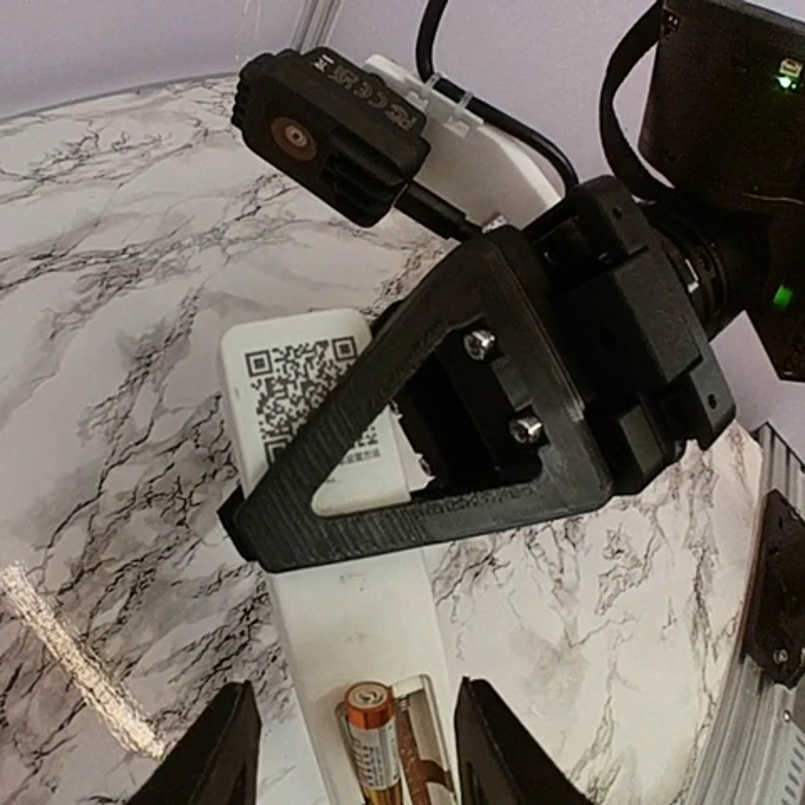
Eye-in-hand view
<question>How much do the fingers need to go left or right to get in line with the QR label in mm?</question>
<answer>left: 14 mm</answer>
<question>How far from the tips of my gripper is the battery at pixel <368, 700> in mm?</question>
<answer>22 mm</answer>
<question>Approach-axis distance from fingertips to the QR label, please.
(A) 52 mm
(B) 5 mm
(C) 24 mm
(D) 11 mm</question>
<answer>A</answer>
